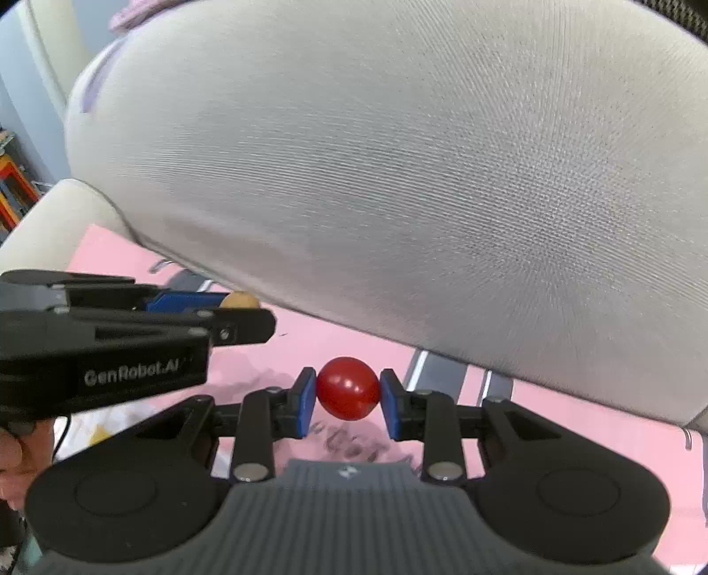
<question>Where in the image can you see a red ball?</question>
<answer><348, 395></answer>
<question>If you measured straight from point <555, 113> to point <540, 373> with a ruler, what would you get? A rough figure will do.</question>
<answer>Looks like 7 in.</answer>
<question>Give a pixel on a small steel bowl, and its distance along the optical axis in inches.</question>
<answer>I don't see the small steel bowl anywhere in the frame.</answer>
